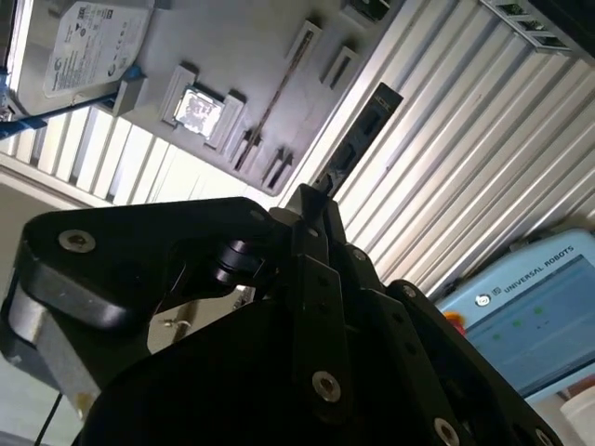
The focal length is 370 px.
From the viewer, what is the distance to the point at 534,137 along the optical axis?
1.158 ft

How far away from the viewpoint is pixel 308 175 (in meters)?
0.377

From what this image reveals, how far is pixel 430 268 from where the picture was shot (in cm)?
43.0

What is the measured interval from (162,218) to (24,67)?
17.2 cm

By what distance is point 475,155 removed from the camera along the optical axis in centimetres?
36.2

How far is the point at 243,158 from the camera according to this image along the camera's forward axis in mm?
342

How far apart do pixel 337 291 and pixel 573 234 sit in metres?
0.387

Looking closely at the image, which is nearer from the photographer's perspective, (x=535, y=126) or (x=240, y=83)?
(x=240, y=83)

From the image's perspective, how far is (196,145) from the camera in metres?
0.352

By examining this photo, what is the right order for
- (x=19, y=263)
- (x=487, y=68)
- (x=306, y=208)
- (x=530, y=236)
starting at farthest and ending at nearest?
1. (x=530, y=236)
2. (x=487, y=68)
3. (x=306, y=208)
4. (x=19, y=263)

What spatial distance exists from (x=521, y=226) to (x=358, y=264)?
1.188 feet

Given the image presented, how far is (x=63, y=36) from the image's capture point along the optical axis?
0.209 m

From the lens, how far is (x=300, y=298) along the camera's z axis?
0.082 metres

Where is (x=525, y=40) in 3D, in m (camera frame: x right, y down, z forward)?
(0.197, -0.157, 0.312)

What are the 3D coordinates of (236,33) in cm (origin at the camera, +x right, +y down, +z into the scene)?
(-5.1, -15.9, 30.8)

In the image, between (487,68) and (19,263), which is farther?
(487,68)

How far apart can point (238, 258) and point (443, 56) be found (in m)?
0.304

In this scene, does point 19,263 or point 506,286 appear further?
point 506,286

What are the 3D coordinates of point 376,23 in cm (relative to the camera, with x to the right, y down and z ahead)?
(6.6, -16.5, 30.3)

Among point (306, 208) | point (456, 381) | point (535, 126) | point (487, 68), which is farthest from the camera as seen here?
point (535, 126)

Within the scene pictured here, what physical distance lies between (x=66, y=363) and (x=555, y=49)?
36.8 cm

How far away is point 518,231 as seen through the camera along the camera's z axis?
1.323ft

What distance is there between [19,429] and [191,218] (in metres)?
2.079
